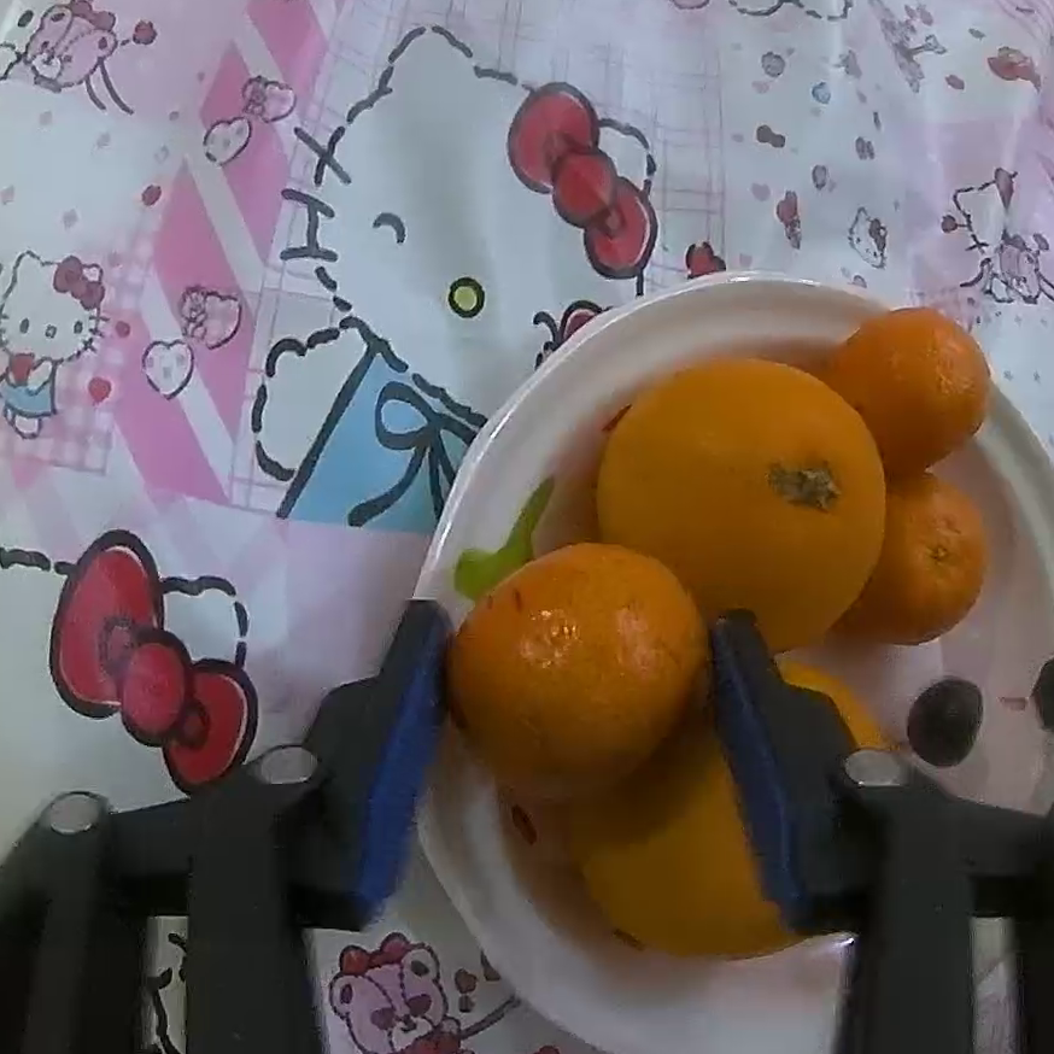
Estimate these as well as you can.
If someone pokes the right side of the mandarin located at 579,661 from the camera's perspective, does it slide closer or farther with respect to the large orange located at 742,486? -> farther
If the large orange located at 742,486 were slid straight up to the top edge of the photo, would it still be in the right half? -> yes
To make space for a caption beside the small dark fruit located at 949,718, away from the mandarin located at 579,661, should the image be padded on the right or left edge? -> right
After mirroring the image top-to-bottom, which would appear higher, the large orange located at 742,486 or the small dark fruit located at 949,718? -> the small dark fruit
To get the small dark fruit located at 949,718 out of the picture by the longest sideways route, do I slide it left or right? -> left
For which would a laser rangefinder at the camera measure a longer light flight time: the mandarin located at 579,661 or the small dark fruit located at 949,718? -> the small dark fruit
